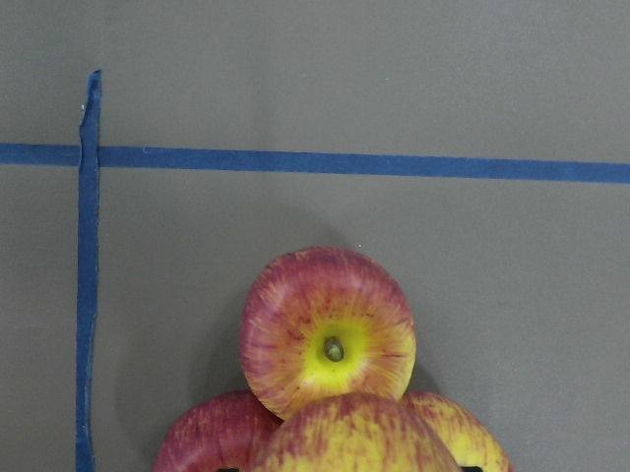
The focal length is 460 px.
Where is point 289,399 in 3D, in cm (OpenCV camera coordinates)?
(-0.9, 5.7, 16.2)

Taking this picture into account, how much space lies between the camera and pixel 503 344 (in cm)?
22.5

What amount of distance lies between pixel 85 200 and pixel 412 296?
0.531 ft

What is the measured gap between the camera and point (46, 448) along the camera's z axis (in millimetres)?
217

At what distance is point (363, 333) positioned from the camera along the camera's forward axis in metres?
0.16

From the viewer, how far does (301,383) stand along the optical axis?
0.16 m

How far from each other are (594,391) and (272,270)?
17.9 cm

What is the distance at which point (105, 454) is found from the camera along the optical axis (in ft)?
0.71

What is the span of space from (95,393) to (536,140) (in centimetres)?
24.4

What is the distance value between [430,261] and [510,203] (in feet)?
0.16

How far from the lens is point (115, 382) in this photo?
0.709 feet

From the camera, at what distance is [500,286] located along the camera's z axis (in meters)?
0.22

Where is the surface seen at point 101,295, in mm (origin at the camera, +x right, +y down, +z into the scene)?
(-100, 27, 215)

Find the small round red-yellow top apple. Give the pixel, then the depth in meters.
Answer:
(345, 439), 0.128 meters

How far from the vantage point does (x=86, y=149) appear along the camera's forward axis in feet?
0.70
